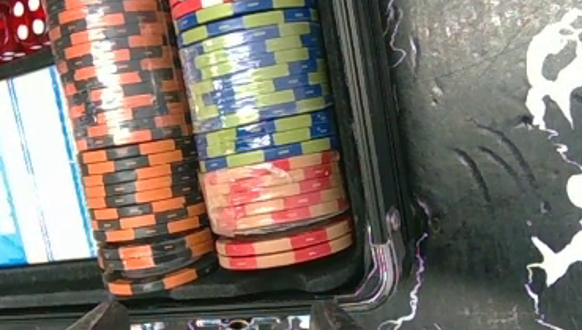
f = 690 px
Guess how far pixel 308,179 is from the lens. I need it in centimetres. 17.9
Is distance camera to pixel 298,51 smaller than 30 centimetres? yep
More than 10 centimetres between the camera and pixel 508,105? yep
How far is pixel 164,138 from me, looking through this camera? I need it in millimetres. 198
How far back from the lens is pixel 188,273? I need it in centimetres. 19.9
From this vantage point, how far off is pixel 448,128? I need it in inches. 8.0
